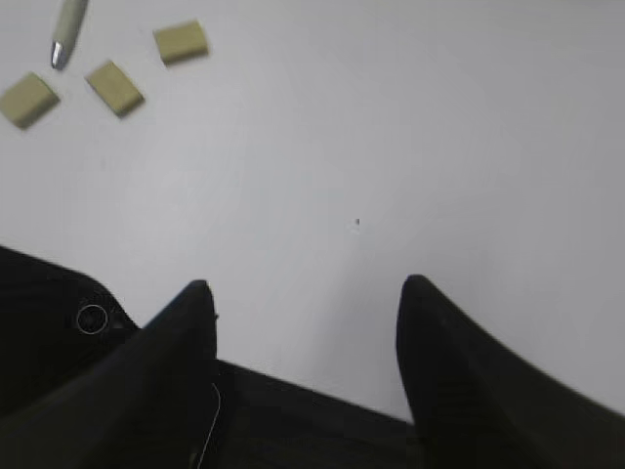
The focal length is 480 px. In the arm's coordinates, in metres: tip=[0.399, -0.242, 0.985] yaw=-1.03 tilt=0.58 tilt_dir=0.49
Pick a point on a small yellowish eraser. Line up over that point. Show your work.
Small yellowish eraser: pixel (29, 98)
Going straight down, the gripper lands at: (293, 301)
Gap right in the picture: about -0.166 m
Gap up in the picture: about 0.126 m
Picture right, in the arm's axes = (cos(yaw), sin(yaw)) = (cos(-1.03), sin(-1.03)) = (0.515, -0.857)
Picture up, in the arm's axes = (-sin(yaw), cos(yaw)) = (0.857, 0.515)
Move = gap right * picture right + gap up * picture up = -0.166 * (0.515, -0.857) + 0.126 * (0.857, 0.515) = (0.022, 0.207) m
Goal = tip + move = (0.399, -0.242) + (0.022, 0.207) = (0.421, -0.035) m
Length of the move = sqrt(0.022^2 + 0.207^2) = 0.208 m
Lined up before the move (within 0.02 m)? 0.208 >= 0.02, so no
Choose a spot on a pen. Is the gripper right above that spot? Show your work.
Pen: pixel (62, 49)
Going straight down, the gripper lands at: (293, 301)
Gap right in the picture: about -0.150 m
Gap up in the picture: about 0.161 m
Picture right, in the arm's axes = (cos(yaw), sin(yaw)) = (cos(-1.03), sin(-1.03)) = (0.515, -0.857)
Picture up, in the arm's axes = (-sin(yaw), cos(yaw)) = (0.857, 0.515)
Move = gap right * picture right + gap up * picture up = -0.150 * (0.515, -0.857) + 0.161 * (0.857, 0.515) = (0.061, 0.211) m
Goal = tip + move = (0.399, -0.242) + (0.061, 0.211) = (0.460, -0.031) m
Length of the move = sqrt(0.061^2 + 0.211^2) = 0.220 m
Lined up (within 0.02 m)? 0.220 >= 0.02, so no
